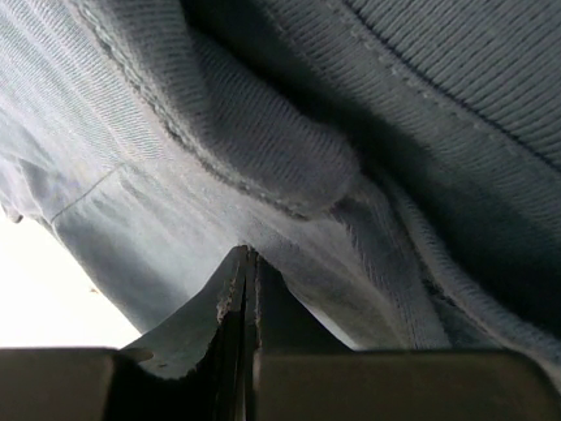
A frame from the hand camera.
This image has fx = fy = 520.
How far is the stitched hem at <268, 163> from me, looking through this camera?

Roughly 10.4 centimeters

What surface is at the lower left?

A plain white surface

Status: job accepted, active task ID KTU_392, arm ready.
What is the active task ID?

The active task ID is KTU_392.

Quick check: how far is the spot at pixel <350, 65> from the spot at pixel <189, 46>?

Roughly 3.2 centimeters

What is the depth value of the spot at pixel <17, 403>?

Roughly 3.2 centimeters

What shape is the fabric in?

Loose, uneven folds

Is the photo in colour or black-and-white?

Colour

